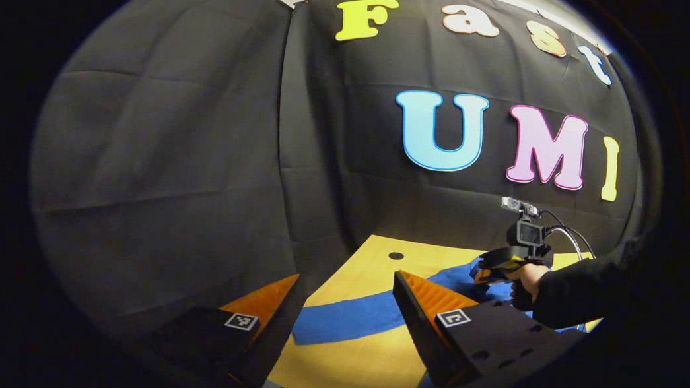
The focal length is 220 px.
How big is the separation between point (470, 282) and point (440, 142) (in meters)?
0.515

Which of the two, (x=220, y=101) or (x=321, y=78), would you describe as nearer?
(x=220, y=101)

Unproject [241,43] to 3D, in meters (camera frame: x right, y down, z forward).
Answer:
(-0.392, -0.638, 0.525)

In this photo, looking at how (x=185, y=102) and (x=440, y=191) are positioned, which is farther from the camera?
(x=440, y=191)

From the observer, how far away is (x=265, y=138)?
718mm

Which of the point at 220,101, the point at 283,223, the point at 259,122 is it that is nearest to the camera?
the point at 220,101

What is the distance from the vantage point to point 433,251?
69.5 centimetres

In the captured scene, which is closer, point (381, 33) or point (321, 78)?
point (381, 33)

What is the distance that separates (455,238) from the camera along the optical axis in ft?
2.420

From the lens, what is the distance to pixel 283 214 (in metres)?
0.827

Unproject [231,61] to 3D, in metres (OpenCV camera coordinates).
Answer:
(-0.403, -0.528, 0.524)

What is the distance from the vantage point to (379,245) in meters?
0.734

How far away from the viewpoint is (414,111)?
2.142 ft

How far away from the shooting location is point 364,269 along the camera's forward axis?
0.585m

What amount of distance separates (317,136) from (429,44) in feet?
2.020

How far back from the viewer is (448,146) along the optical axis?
2.122 feet

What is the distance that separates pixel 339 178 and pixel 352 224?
0.238m

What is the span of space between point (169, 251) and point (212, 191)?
10.44 inches

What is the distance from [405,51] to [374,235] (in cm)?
82.5

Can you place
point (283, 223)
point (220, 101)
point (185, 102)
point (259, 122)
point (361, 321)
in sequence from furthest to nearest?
1. point (283, 223)
2. point (259, 122)
3. point (220, 101)
4. point (185, 102)
5. point (361, 321)

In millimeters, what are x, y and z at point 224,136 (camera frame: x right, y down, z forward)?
(-395, -209, 586)

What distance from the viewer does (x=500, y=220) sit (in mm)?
631

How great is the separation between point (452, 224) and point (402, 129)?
44.3 cm
